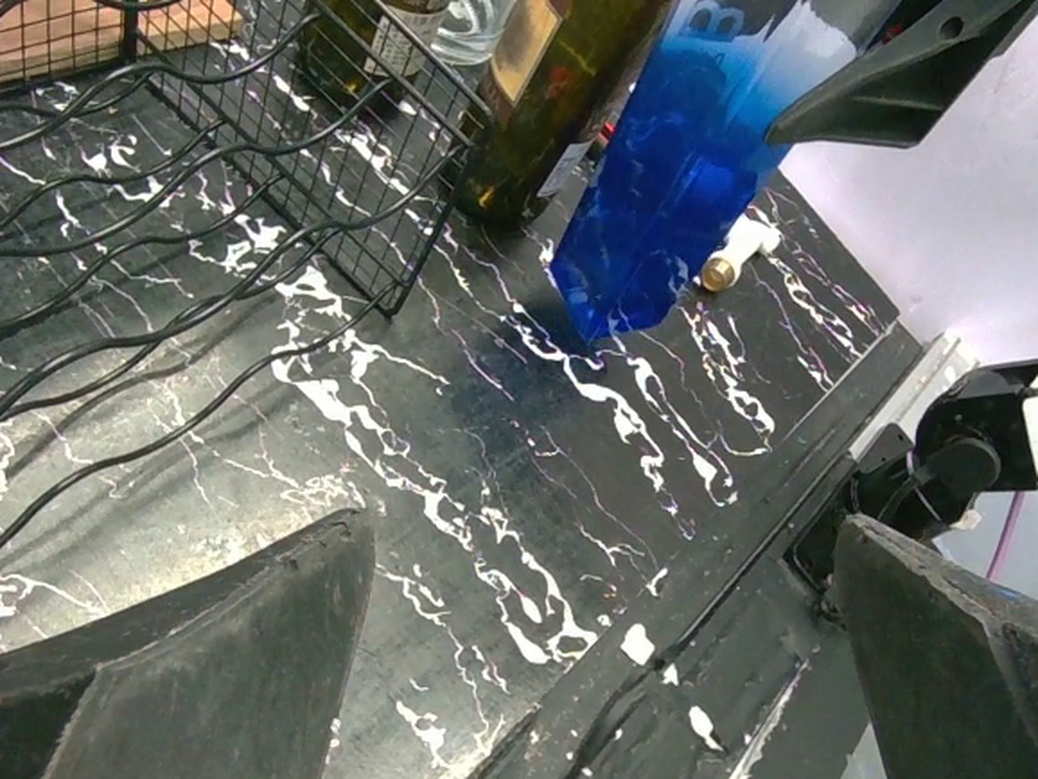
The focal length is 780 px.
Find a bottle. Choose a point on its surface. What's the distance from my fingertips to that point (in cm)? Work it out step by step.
Where the fingertips would meet: pixel (602, 531), depth ≈ 14.9 cm
Bottle: pixel (573, 45), depth ≈ 40.1 cm
Forward = object depth - fingertip depth = 40.1 - 14.9 = 25.2 cm
Right of the fingertips ≈ -1.9 cm
Down from the fingertips ≈ -22.1 cm
Straight-line distance = sqrt(forward^2 + right^2 + down^2) = sqrt(25.2^2 + (-1.9)^2 + (-22.1)^2) = 33.6 cm
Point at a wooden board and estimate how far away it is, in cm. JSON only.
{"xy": [60, 43], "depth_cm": 38.1}
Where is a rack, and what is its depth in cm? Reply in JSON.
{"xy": [76, 115], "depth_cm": 38.1}
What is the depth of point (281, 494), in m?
0.351
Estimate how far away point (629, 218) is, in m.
0.398
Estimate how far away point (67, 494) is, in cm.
30.6
